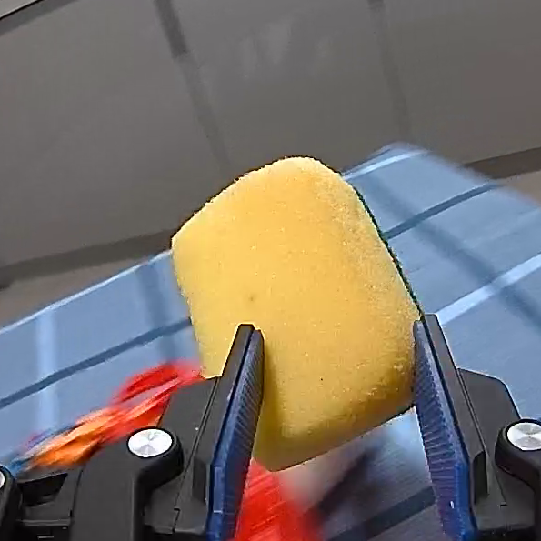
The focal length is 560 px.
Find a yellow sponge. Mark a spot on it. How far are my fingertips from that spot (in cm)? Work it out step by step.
Where the fingertips would meet: at (330, 343), depth ≈ 13.1 cm
Yellow sponge: at (284, 253), depth ≈ 12.8 cm
Forward = object depth − fingertip depth = 12.8 − 13.1 = -0.3 cm
Right of the fingertips ≈ -1.0 cm
Down from the fingertips ≈ -2.2 cm
Distance = √(forward² + right² + down²) = √((-0.3)² + (-1.0)² + (-2.2)²) = 2.4 cm
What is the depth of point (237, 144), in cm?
127.6
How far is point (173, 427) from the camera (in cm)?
8.3
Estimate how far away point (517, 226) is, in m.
0.402
